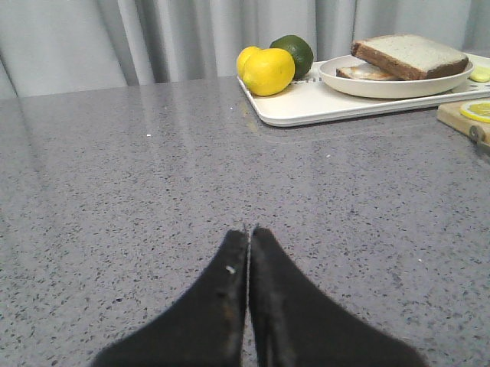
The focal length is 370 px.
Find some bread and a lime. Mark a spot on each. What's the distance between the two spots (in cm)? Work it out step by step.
Bread: pixel (410, 56), depth ~ 47.1 cm
Lime: pixel (293, 43), depth ~ 57.7 cm
Difference across the image ~ 14.2 cm
Depth difference = 57.7 - 47.1 = 10.6 cm
Distance = sqrt(difference across the image**2 + depth difference**2) = sqrt(14.2**2 + 10.6**2) = 17.7 cm
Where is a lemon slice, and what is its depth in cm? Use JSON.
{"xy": [475, 110], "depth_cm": 36.3}
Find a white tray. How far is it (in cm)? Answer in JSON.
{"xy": [308, 101], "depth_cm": 50.0}
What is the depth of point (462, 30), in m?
0.733
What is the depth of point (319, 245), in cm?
23.1
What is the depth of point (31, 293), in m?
0.217
